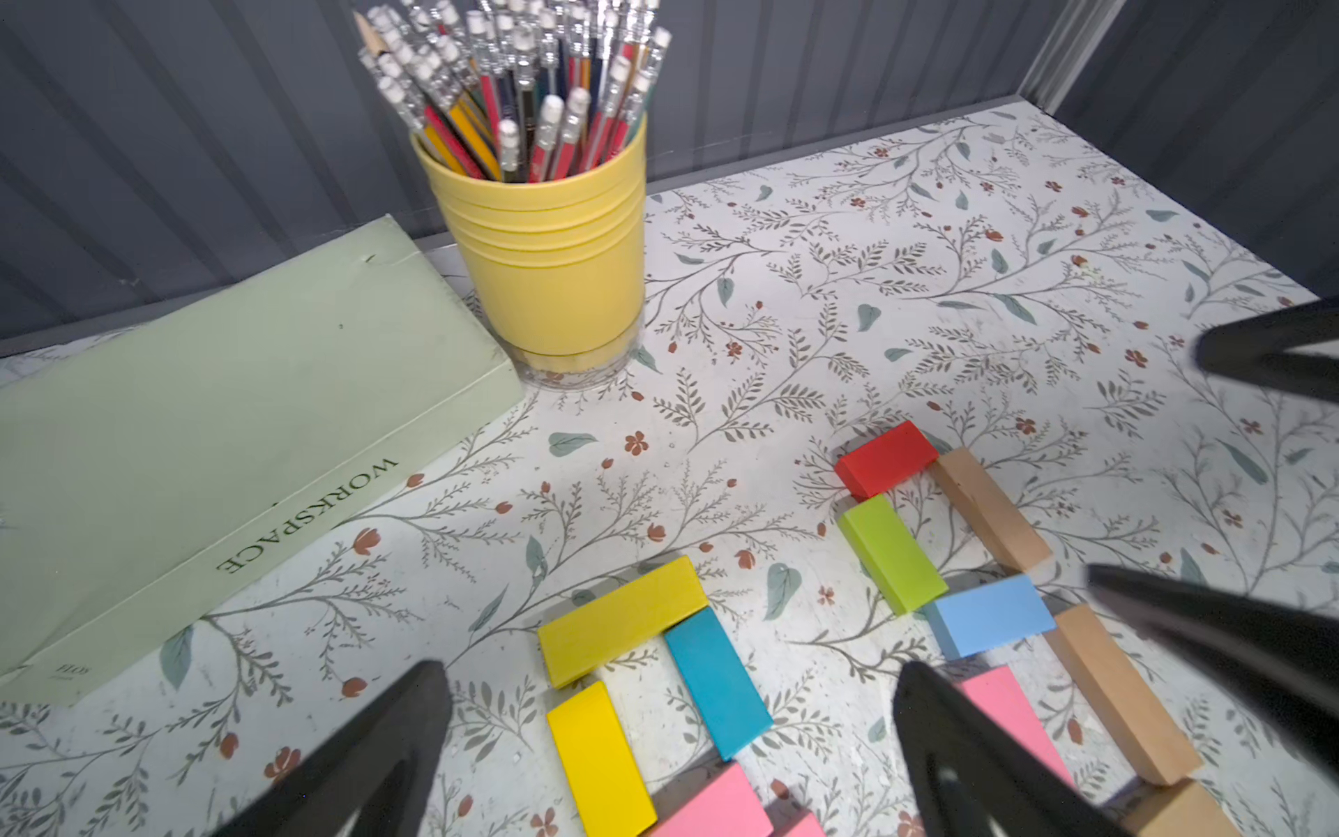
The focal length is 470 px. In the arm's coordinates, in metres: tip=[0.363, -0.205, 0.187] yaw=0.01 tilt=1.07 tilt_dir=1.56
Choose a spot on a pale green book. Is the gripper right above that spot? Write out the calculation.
Pale green book: pixel (239, 405)
Going straight down, the gripper lands at: (654, 728)
Error right in the picture ~ -0.250 m
Error up in the picture ~ 0.151 m
Picture right, in the arm's axes = (cos(yaw), sin(yaw)) = (cos(0.01), sin(0.01)) = (1.000, 0.010)
Picture up, in the arm's axes = (-sin(yaw), cos(yaw)) = (-0.010, 1.000)
Move = error right * picture right + error up * picture up = -0.250 * (1.000, 0.010) + 0.151 * (-0.010, 1.000) = (-0.252, 0.148) m
New position = tip + move = (0.363, -0.205) + (-0.252, 0.148) = (0.111, -0.057) m
Distance to move = sqrt((-0.252)**2 + 0.148**2) = 0.292 m
Lined up (within 0.02 m)? 0.292 >= 0.02, so no
